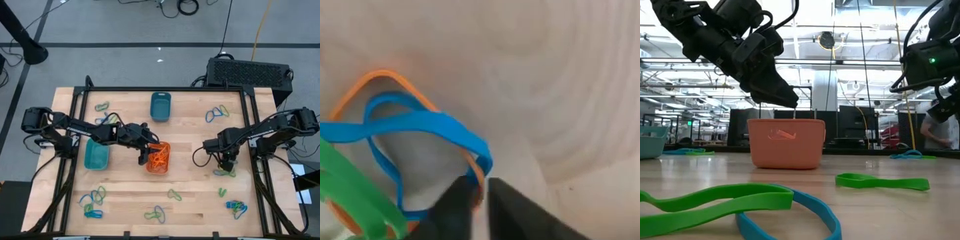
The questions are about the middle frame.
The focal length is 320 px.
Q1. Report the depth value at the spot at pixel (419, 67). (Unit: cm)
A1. 9.4

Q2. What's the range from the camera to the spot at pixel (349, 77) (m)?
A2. 0.091

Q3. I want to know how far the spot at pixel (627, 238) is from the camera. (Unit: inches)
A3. 6.3

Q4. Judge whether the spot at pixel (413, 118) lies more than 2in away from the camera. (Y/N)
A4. Y.

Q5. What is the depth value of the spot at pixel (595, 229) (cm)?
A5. 15.2

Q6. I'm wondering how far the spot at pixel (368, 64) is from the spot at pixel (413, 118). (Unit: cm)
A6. 2.0

